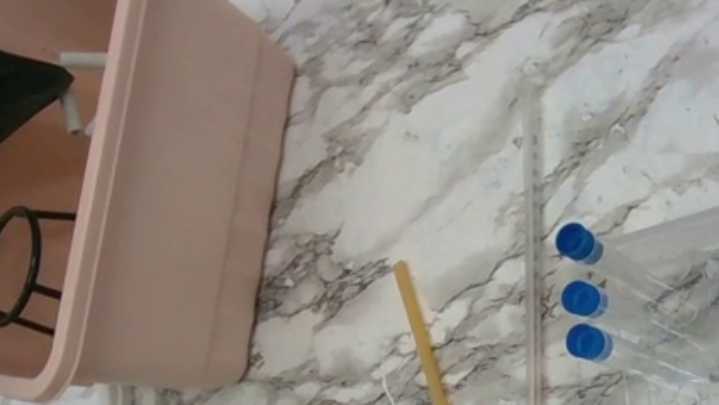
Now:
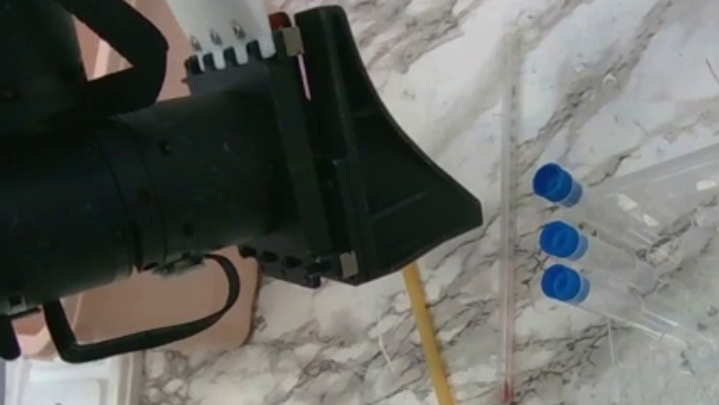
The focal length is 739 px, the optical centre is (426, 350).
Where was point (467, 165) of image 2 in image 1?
[471, 208]
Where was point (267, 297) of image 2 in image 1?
[264, 334]
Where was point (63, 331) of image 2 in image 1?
moved
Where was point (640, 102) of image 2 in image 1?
[648, 154]
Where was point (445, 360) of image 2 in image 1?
[451, 403]
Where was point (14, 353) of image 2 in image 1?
moved
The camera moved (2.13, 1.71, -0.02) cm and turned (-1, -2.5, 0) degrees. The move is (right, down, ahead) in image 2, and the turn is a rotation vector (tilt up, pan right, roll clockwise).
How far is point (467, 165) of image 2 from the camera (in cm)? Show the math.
Match in image 1: (471, 208)
Lens distortion: small
Corrected for the turn = (471, 208) rotated by (1, 2.5, 0) degrees = (504, 194)
Shift in x = 504 - 467 = 37 px
Pixels from centre = 504 - 426 = 78 px
Depth = (focal length * move right - pixels from centre * move ahead) / shift = (739 * 2.13 - 78 * (-0.02)) / 37 = (1574.07 - (-1.56)) / 37 = 1575.63 / 37 = 42.6 cm
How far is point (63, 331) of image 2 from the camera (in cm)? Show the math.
Match in image 1: it moved, so can't triangulate
Depth ≈ 27.1 cm
